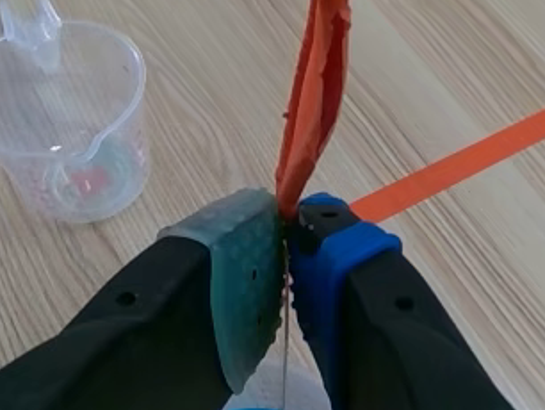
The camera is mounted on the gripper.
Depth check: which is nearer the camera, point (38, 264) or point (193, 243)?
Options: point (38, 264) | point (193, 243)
point (193, 243)
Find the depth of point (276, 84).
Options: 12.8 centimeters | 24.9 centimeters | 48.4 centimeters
48.4 centimeters
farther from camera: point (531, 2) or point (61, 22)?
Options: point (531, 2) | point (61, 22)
point (531, 2)
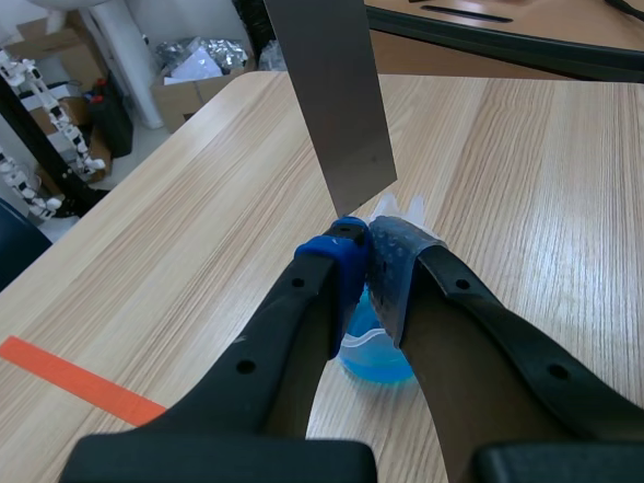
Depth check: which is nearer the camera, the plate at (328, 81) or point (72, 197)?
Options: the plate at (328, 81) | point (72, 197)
the plate at (328, 81)
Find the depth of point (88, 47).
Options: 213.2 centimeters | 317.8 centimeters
213.2 centimeters
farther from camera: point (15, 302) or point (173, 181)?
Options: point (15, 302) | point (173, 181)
point (173, 181)
